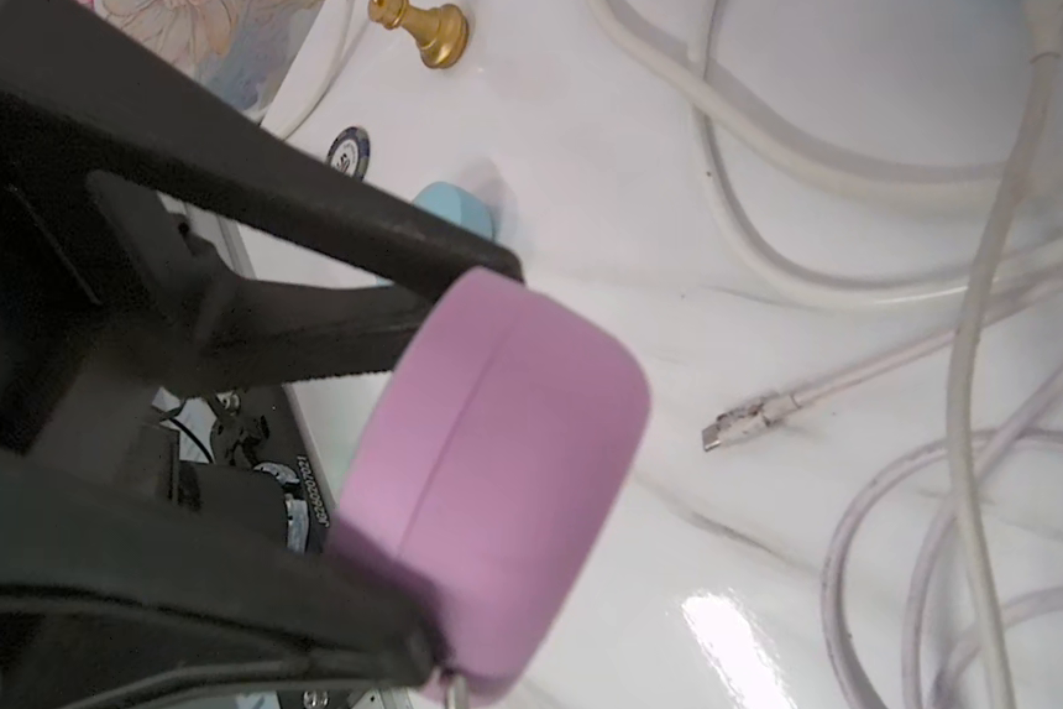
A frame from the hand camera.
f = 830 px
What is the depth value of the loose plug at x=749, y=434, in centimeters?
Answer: 26.0 cm
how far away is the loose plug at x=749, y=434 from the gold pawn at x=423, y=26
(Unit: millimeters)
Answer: 247 mm
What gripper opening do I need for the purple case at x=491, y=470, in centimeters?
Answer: 2.7 cm
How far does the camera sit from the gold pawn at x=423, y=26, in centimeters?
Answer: 39.7 cm
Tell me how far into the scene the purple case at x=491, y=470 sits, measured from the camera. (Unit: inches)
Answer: 3.3 in
